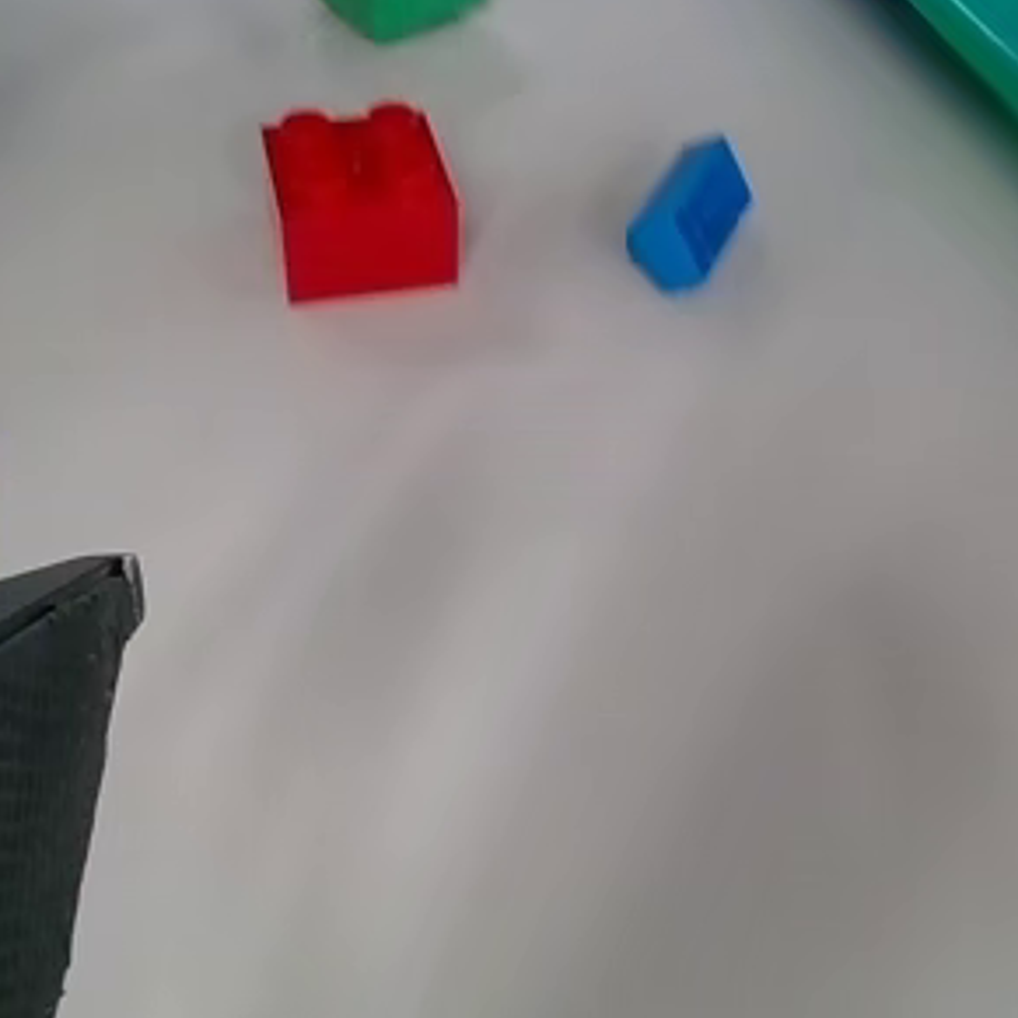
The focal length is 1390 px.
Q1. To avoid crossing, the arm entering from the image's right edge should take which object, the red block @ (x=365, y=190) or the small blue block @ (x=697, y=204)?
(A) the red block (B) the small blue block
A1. B

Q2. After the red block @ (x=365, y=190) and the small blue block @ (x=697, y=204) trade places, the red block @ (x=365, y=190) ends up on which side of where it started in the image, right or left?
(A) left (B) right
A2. B

